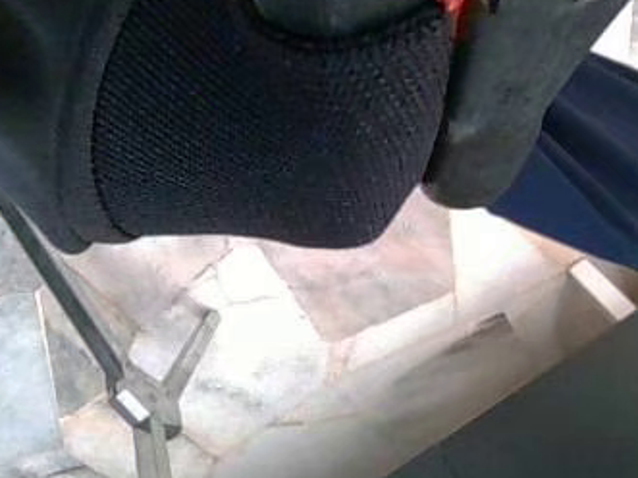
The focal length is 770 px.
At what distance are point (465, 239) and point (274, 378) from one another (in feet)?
1.234

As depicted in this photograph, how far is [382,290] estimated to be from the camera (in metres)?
1.201

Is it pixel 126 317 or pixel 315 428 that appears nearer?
pixel 126 317

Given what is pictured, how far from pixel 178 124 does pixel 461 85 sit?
0.045 meters

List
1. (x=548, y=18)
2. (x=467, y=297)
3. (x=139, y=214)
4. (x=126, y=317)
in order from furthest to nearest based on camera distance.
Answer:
(x=467, y=297), (x=126, y=317), (x=139, y=214), (x=548, y=18)

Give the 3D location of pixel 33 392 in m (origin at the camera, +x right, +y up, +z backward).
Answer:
(-0.389, -0.210, -1.094)

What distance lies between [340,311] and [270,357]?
0.420 feet

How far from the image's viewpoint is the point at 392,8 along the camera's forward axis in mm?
64

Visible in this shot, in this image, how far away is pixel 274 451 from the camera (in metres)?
1.311

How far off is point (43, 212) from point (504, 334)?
1307 millimetres

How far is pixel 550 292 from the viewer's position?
4.494 ft

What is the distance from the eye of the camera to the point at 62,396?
1112mm

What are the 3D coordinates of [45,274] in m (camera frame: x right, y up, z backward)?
(-0.279, -0.036, -0.815)

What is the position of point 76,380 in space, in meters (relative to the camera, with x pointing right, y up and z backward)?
(-0.336, -0.197, -1.108)

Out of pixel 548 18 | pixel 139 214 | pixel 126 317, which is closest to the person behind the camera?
pixel 548 18

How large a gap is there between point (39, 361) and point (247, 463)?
406 mm

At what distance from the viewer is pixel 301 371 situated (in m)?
1.231

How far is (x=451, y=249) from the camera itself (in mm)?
1218

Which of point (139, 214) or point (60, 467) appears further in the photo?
point (60, 467)

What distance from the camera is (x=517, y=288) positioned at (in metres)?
1.332

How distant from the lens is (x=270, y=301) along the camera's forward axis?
114.0cm

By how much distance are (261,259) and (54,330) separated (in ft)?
0.945

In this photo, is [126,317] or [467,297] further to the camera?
[467,297]
